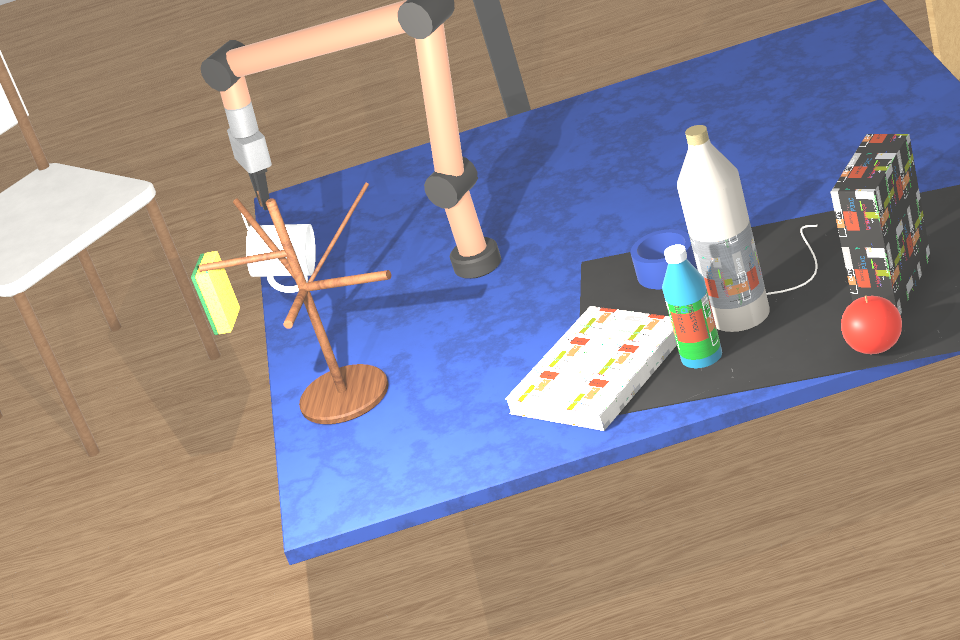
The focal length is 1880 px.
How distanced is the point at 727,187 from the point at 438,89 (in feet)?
1.705

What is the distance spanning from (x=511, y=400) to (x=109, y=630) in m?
1.275

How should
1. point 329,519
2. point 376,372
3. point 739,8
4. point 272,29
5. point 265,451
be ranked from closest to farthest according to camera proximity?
point 329,519 → point 376,372 → point 265,451 → point 739,8 → point 272,29

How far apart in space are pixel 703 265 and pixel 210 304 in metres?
0.718

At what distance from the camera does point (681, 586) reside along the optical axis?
128.14 inches

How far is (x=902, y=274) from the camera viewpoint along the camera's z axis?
8.678ft

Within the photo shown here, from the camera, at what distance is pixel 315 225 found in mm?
3380

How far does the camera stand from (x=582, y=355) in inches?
107.62

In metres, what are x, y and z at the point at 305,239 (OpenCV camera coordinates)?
(-0.265, -0.122, 2.852)

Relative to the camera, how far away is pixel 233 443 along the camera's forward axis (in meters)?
4.031

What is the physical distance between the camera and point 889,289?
8.586ft

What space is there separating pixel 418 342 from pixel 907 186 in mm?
792

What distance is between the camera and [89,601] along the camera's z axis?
3.693 metres

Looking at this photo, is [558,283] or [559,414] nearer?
[559,414]

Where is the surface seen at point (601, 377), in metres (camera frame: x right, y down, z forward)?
(0.173, 0.082, 2.673)

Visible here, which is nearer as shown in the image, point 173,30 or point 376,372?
point 376,372

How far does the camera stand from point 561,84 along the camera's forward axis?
16.693 ft
